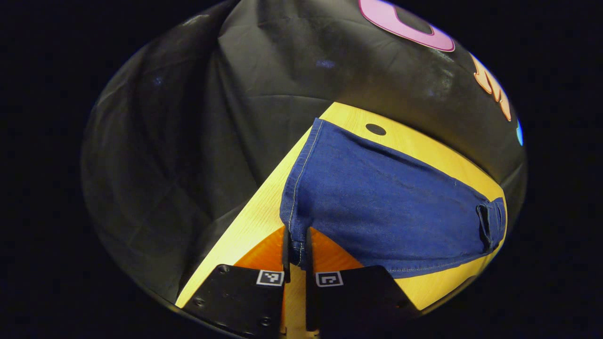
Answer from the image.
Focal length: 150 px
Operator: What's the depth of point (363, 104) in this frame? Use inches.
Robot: approximately 13.7 inches
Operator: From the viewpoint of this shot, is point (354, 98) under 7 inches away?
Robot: no
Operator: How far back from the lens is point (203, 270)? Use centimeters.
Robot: approximately 10.0 centimeters
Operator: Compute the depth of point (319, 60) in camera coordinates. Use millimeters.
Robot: approximately 276 millimeters
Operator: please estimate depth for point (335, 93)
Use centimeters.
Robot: approximately 33.8 centimeters
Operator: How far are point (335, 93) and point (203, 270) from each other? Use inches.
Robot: approximately 18.3 inches
